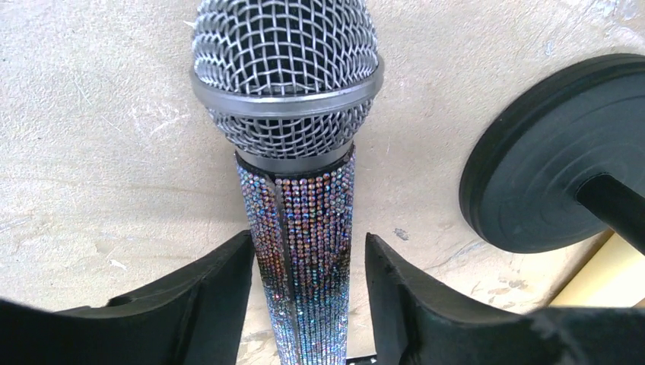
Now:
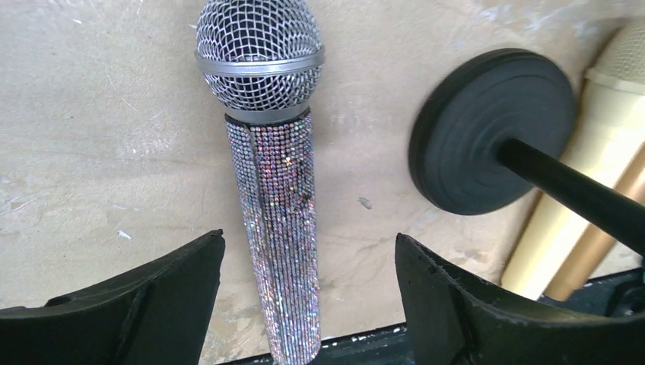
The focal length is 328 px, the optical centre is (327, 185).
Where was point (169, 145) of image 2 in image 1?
[164, 171]
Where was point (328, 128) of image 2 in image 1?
[364, 153]
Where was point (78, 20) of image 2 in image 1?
[31, 14]
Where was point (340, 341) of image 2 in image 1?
[358, 361]
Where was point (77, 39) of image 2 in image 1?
[31, 41]
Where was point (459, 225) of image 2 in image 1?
[508, 257]
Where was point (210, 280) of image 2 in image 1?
on the gripper
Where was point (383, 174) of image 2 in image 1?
[427, 204]
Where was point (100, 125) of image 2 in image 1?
[77, 147]
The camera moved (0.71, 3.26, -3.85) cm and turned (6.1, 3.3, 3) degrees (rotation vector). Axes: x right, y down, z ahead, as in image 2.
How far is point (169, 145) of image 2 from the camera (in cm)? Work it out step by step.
Same point in image 1: (164, 171)
Lens distortion: small
With the camera's turn undone = (164, 171) rotated by (-6.1, -3.3, -3) degrees = (140, 215)
Disparity in y = 215 - 145 = 70 px
Pixels from centre = 215 - 185 = 30 px
Depth = (focal length * move down - pixels from centre * move ahead) / disparity = (328 * 3.26 - 30 * (-3.85)) / 70 = (1069.28 - (-115.5)) / 70 = 1184.78 / 70 = 16.9 cm
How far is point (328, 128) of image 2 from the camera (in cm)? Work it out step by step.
Same point in image 1: (364, 153)
Lens distortion: small
With the camera's turn undone = (364, 153) rotated by (-6.1, -3.3, -3) degrees = (344, 187)
Disparity in y = 187 - 128 = 59 px
Pixels from centre = 187 - 185 = 2 px
Depth = (focal length * move down - pixels from centre * move ahead) / disparity = (328 * 3.26 - 2 * (-3.85)) / 59 = (1069.28 - (-7.7)) / 59 = 1076.98 / 59 = 18.3 cm
